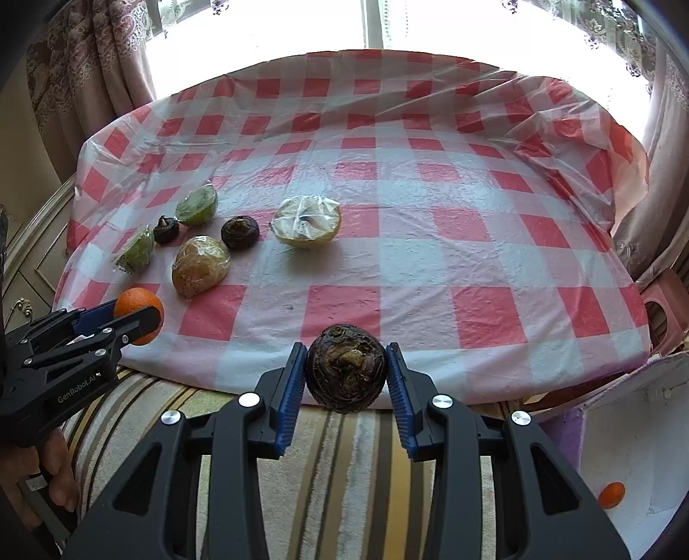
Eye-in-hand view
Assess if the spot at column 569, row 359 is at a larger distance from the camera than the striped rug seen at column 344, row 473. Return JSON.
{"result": true}
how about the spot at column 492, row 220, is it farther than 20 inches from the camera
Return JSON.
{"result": false}
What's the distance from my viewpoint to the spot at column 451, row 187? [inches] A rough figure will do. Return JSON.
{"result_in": 12}
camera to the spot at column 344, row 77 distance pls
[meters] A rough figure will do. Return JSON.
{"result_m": 0.45}
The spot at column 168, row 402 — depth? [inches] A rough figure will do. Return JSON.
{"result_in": 6}
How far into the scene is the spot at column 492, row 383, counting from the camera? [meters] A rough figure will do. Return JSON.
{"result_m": 0.15}
